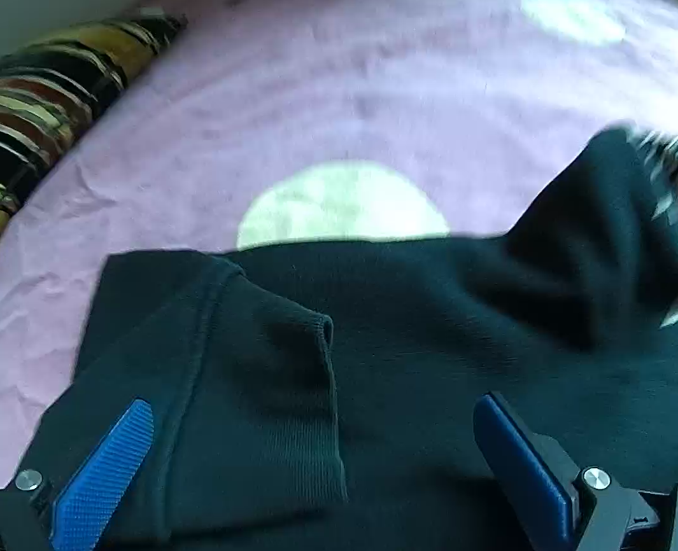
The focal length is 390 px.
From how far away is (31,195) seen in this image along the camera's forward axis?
0.828 feet

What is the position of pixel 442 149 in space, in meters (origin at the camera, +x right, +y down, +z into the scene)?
(0.056, -0.068, 0.200)

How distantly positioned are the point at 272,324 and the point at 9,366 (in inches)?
7.36

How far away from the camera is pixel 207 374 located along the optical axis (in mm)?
130

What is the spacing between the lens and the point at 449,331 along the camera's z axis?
136mm

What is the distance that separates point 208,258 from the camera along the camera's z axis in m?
0.160

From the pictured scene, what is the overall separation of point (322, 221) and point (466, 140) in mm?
95

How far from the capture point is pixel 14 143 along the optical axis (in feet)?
0.765

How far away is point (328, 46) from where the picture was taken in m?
0.269

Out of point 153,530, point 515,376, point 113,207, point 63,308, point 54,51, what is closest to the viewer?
point 153,530

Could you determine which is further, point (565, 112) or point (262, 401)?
point (565, 112)

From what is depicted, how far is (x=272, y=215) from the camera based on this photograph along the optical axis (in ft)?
0.636

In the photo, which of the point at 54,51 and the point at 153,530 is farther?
the point at 54,51

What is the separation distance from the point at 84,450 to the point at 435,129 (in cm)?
21.9

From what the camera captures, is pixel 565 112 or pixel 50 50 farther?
pixel 50 50

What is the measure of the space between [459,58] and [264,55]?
153 millimetres

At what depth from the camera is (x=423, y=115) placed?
215 mm

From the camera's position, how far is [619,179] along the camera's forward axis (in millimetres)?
118

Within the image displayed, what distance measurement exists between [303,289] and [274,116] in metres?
0.139

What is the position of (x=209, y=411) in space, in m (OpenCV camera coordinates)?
(-0.044, 0.047, 0.123)

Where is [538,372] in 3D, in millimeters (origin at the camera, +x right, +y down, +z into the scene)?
(73, 34, 126)

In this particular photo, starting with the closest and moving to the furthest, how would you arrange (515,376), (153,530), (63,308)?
(153,530), (515,376), (63,308)

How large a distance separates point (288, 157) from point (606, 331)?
181 millimetres
